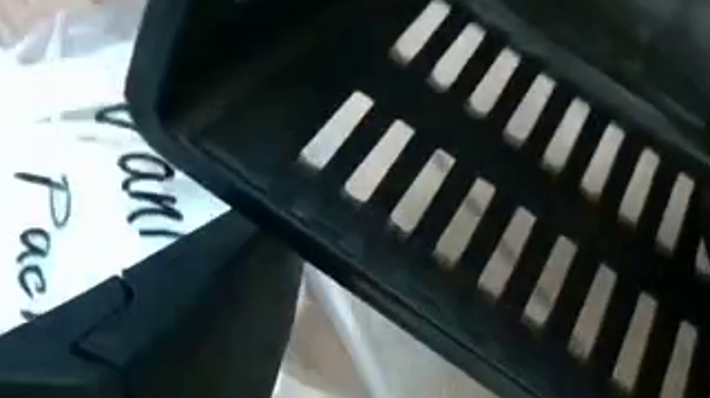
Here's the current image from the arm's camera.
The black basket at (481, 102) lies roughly 2 centimetres from the fingertips.
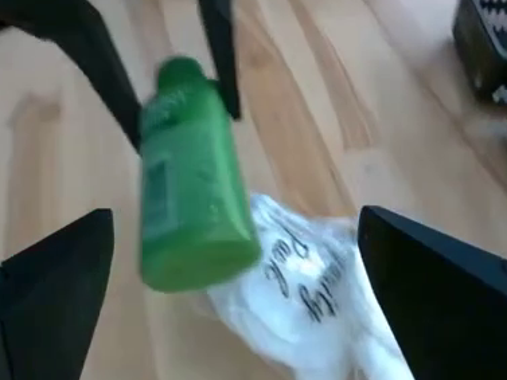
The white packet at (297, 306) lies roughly 11 centimetres from the fingertips.
